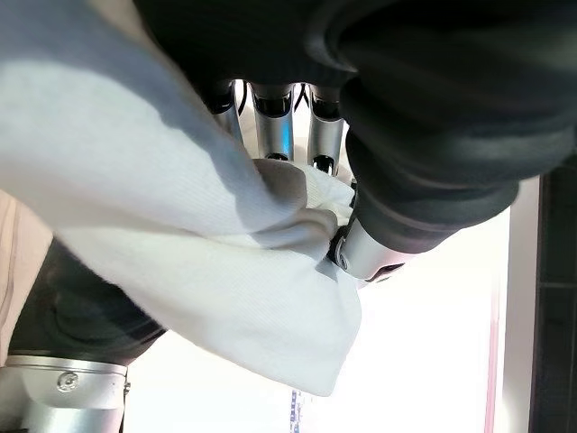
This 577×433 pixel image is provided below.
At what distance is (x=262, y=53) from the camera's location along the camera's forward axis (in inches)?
2.68

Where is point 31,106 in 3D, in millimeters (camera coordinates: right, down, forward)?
(-58, -28, 60)

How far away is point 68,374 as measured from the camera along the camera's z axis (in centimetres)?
15.6

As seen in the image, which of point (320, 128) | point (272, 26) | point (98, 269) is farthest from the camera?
point (320, 128)

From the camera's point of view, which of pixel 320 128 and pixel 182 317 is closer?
pixel 182 317

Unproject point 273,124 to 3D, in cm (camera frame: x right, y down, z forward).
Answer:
(-1.2, -5.3, 13.3)

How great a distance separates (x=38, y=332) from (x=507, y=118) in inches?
8.82

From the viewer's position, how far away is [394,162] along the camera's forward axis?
59 millimetres

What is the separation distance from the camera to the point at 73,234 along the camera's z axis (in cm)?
7.9

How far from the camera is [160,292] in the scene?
79 mm

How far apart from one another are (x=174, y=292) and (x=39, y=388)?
0.147 metres

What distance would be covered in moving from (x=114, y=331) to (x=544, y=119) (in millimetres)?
198

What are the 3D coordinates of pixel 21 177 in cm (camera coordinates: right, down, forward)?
(-6.9, -1.5, 6.9)

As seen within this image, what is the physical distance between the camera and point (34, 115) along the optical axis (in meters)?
0.060

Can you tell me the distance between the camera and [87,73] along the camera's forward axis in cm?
6.3

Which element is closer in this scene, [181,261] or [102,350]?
[181,261]

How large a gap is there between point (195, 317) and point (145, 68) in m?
0.066

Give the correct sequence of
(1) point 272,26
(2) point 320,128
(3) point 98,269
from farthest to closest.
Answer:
(2) point 320,128 > (3) point 98,269 > (1) point 272,26

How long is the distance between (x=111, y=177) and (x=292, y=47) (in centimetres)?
5.2

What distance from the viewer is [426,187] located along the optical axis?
0.199 feet

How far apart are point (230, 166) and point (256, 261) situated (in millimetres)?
29

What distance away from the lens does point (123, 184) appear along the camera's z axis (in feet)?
0.227
